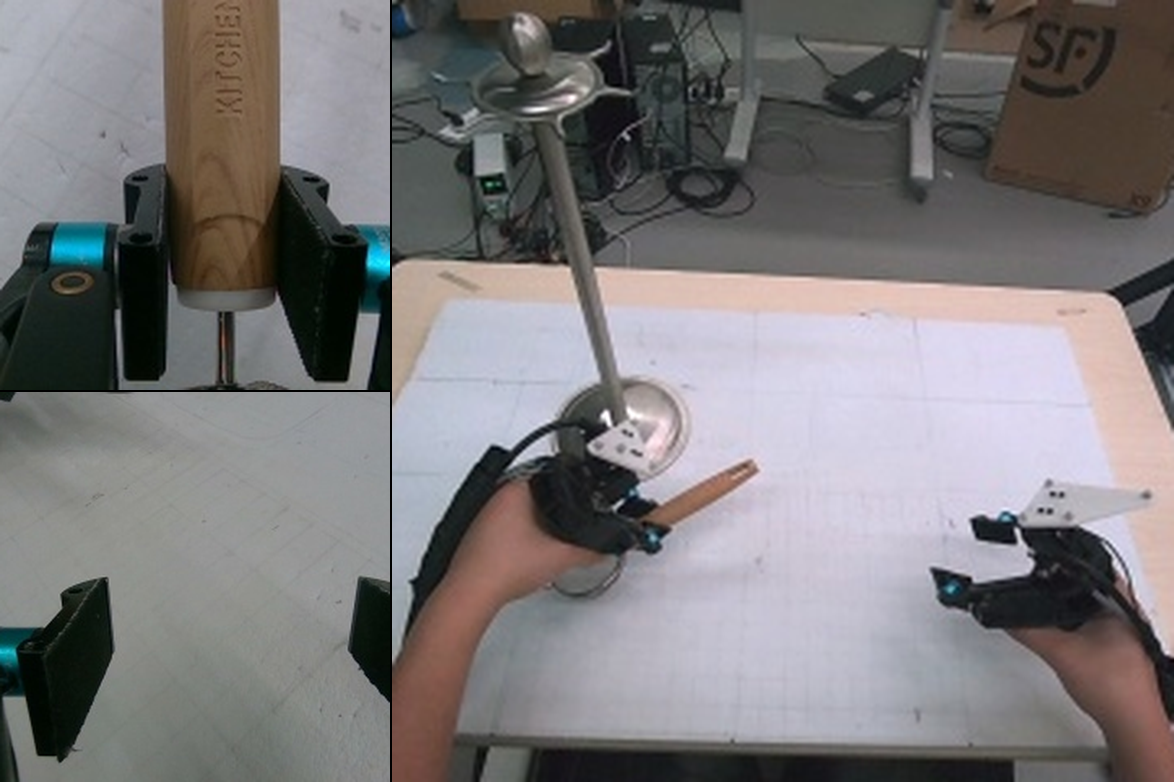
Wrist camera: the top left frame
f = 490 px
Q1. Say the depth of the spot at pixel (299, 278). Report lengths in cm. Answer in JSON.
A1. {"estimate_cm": 8.6}

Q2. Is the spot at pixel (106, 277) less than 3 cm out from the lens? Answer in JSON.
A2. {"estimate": false}

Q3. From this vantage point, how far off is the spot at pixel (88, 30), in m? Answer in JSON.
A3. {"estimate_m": 0.166}

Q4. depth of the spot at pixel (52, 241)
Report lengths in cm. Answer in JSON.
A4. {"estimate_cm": 8.2}

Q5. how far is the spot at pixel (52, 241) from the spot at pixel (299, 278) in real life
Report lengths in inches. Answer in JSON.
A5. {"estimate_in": 1.7}

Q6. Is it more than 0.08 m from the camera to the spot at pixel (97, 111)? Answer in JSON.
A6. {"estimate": true}

